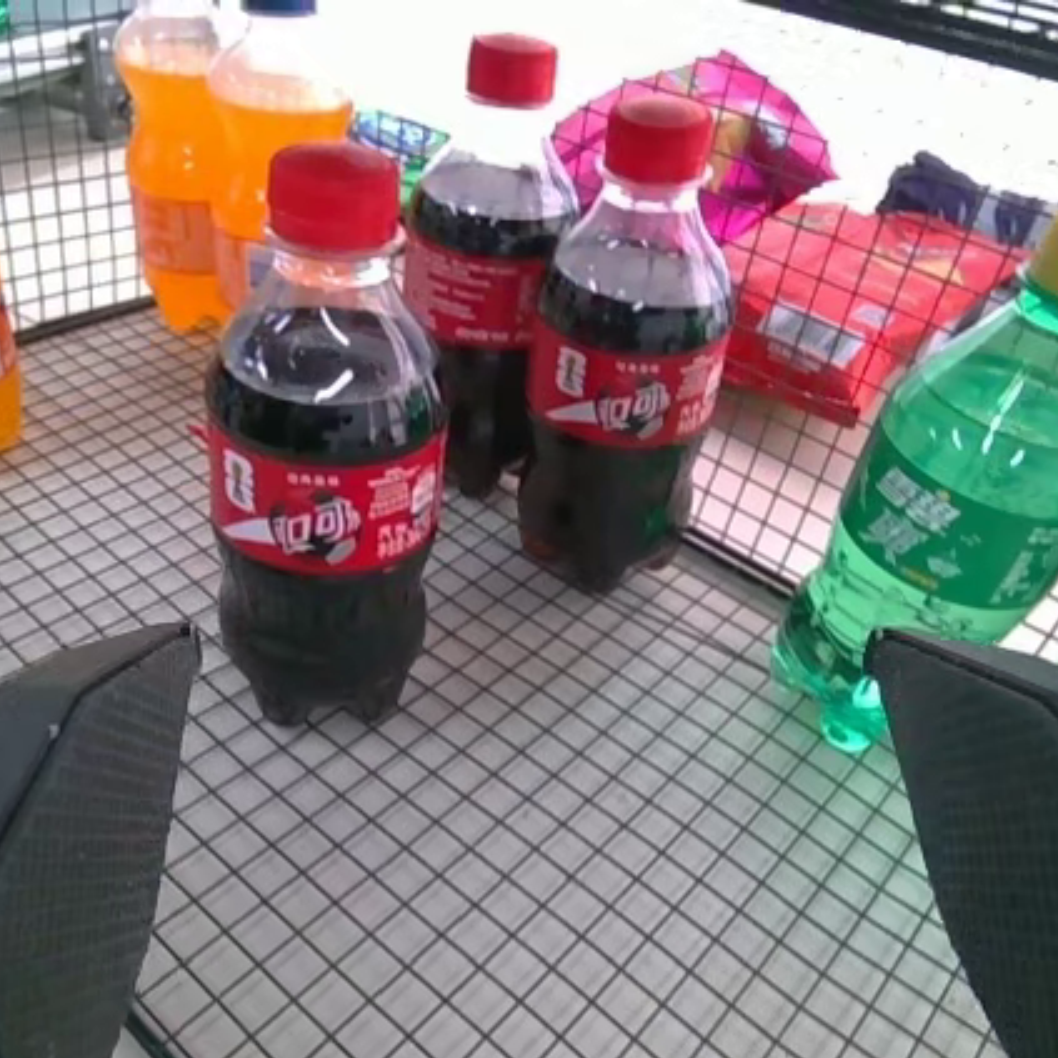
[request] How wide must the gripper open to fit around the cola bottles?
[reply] 2.4 inches
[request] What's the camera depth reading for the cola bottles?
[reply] 9.4 inches
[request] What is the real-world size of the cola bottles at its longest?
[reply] 5.8 inches
